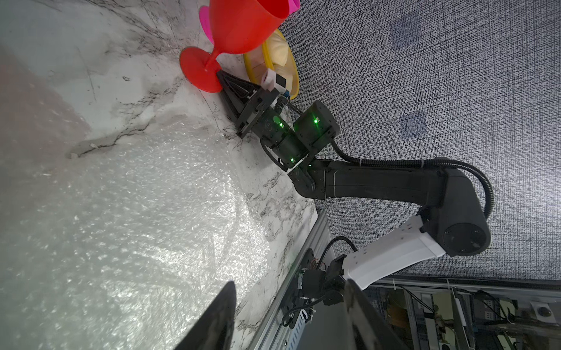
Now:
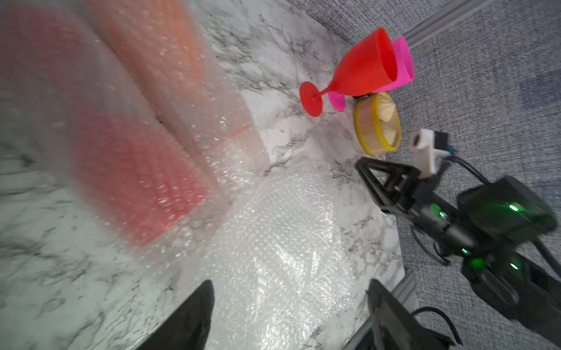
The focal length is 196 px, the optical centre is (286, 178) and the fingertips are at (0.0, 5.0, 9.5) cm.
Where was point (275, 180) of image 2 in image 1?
[125, 157]
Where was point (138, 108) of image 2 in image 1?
out of view
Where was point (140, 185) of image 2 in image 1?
out of view
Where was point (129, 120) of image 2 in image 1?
out of view
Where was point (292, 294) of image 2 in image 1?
[192, 294]
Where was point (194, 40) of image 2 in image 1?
out of view
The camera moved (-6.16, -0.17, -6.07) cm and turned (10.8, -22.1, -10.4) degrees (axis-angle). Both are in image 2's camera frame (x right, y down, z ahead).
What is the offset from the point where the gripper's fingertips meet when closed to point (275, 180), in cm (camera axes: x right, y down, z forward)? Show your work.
Same point in image 1: (125, 157)
Lens distortion: small
Corrected for the turn = (125, 157) rotated by (-10.8, 22.1, 10.4) degrees = (228, 178)
Shift in x = 228 - 275 = -47 px
Pixels from centre = 228 - 286 = -58 px
Depth = (focal length · move right - pixels from centre · move ahead) / shift = (196 · (-6.16) - (-58) · (-6.07)) / (-47) = (-1207.36 - 352.06) / (-47) = -1559.42 / (-47) = 33.2 cm
Right of the camera = (x - centre x) · depth / focal length = (275 - 286) · 33.2 / 196 = -1.9 cm
Down from the camera = (y - centre y) · depth / focal length = (180 - 178) · 33.2 / 196 = 0.3 cm
From the fingertips = (right, down, depth) - fingertips = (-1.9, 0.3, 33.2) - (0.0, 5.0, 9.5) = (-1.9, -4.7, 23.7) cm
Would the fingertips close on that exact spot? no
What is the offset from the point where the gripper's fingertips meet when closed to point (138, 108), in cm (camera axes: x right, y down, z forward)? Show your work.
Same point in image 1: out of view, so can't triangulate
Depth ≈ 15.9 cm
Right of the camera ≈ -12.1 cm
Down from the camera ≈ -5.4 cm
From the fingertips = (right, down, depth) - fingertips = (-12.1, -5.4, 15.9) - (0.0, 5.0, 9.5) = (-12.1, -10.4, 6.4) cm
Would the fingertips close on that exact spot? no
